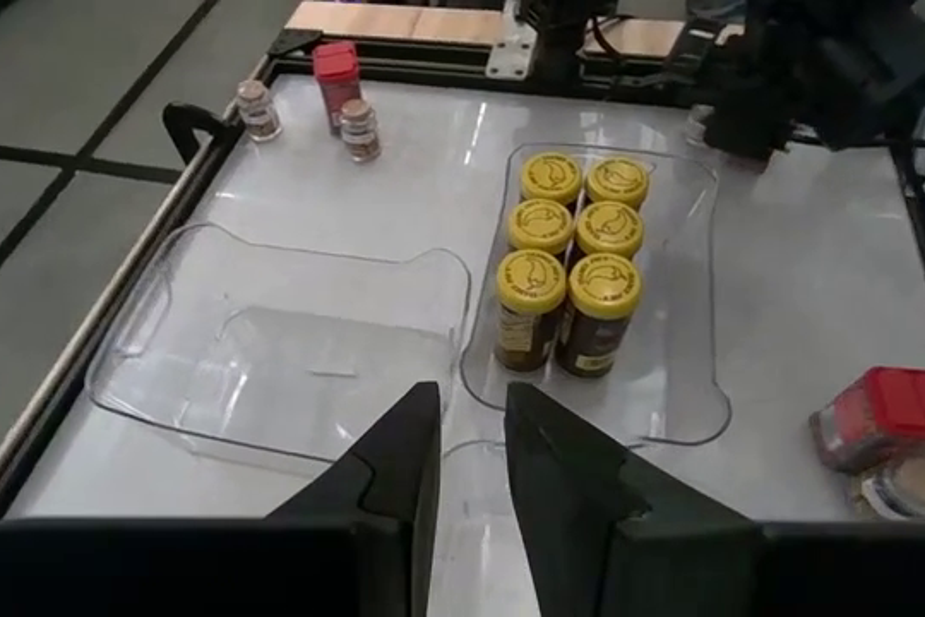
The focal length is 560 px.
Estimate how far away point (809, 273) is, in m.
0.513
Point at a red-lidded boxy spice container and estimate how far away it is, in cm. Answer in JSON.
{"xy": [896, 417], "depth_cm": 34.9}
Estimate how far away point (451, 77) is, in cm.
70.4
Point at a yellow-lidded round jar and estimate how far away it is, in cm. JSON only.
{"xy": [531, 281], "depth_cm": 39.1}
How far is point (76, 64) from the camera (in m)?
2.525
